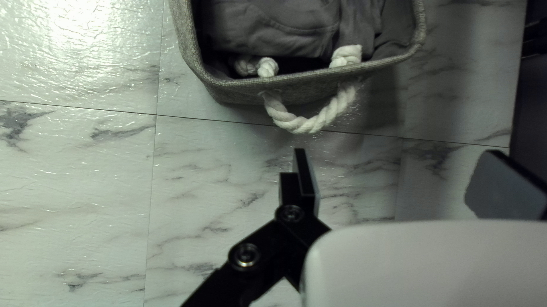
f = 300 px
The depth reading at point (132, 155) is 13.5 inches.
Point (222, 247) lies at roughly 14.3 inches from the camera.
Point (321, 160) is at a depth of 14.7 inches.
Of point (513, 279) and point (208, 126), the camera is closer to point (513, 279).
